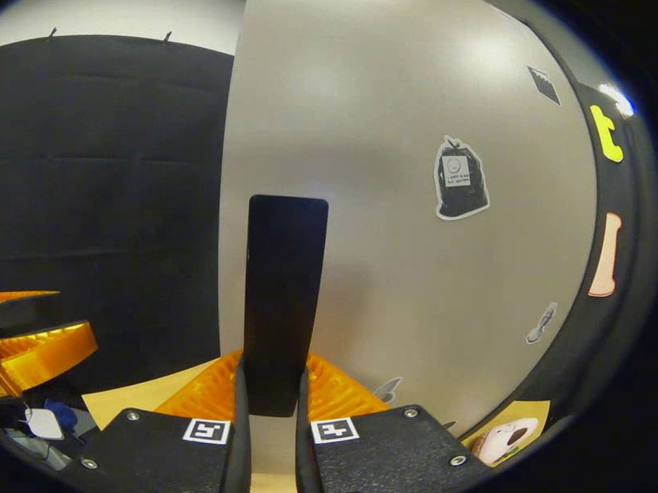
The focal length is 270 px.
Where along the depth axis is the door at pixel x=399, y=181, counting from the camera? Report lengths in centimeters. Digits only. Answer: 13.7
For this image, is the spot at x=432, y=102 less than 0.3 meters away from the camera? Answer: Yes
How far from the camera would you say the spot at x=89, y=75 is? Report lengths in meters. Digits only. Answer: 0.242
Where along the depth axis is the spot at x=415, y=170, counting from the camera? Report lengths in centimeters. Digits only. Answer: 13.5
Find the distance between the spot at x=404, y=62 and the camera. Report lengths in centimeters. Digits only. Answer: 12.3
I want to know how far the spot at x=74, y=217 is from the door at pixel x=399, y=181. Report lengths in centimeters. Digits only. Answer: 61.3
